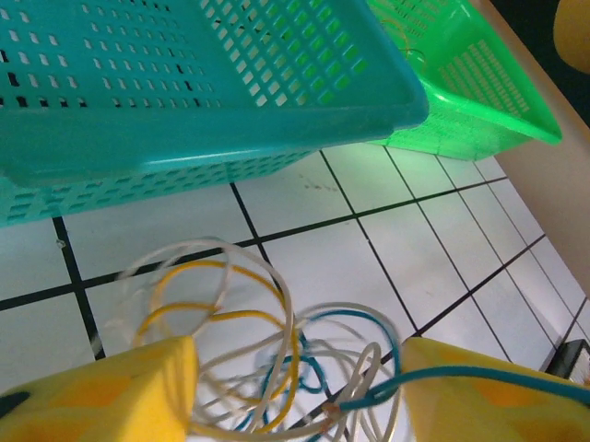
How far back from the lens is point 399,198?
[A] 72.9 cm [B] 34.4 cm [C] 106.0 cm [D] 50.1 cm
B
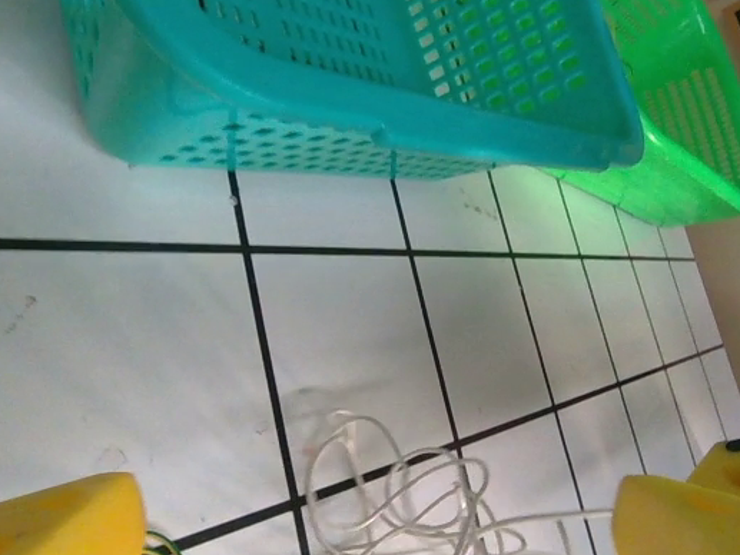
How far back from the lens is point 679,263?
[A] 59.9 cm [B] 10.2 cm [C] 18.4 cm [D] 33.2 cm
A
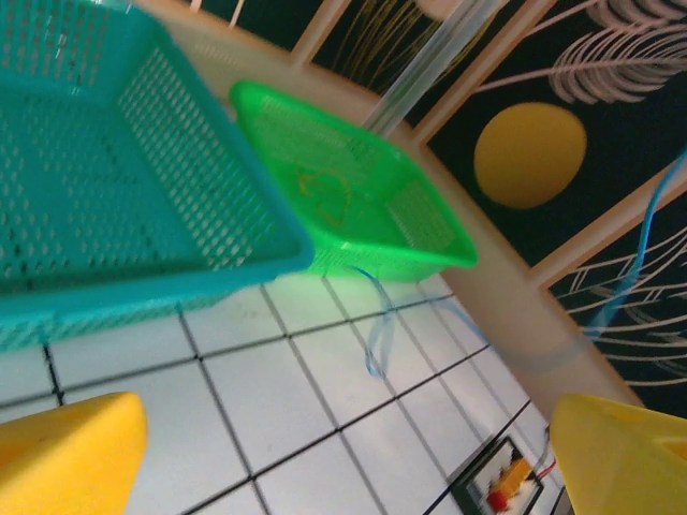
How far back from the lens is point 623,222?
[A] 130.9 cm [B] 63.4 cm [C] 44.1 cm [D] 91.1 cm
B
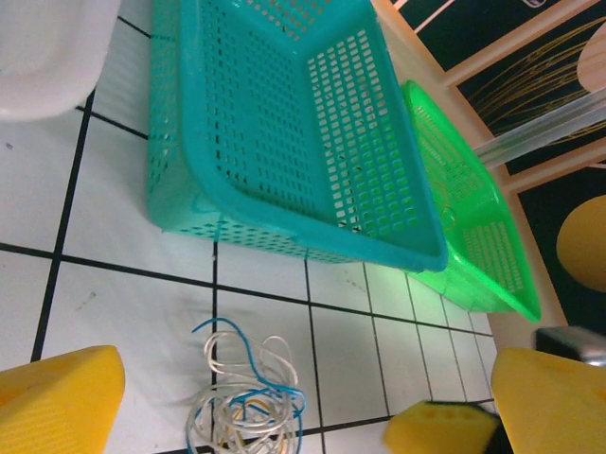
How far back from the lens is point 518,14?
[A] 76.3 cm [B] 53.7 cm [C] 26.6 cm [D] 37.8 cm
B
